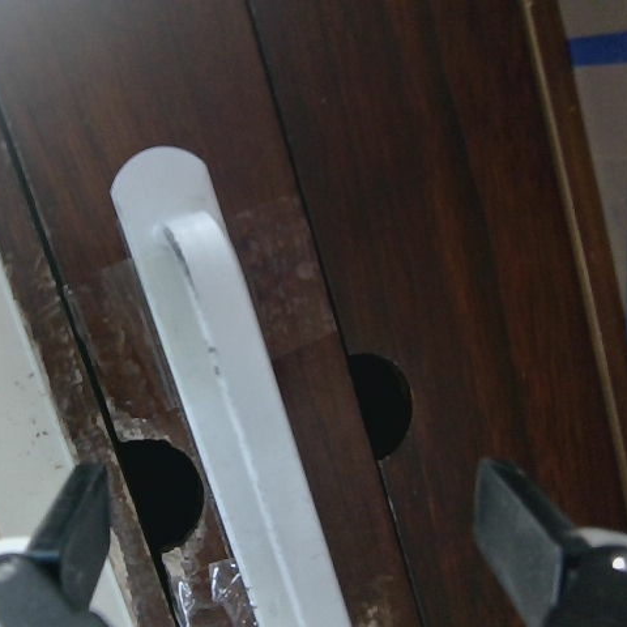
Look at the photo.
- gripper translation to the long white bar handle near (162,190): left: 37 millimetres; up: 68 millimetres; forward: 36 millimetres
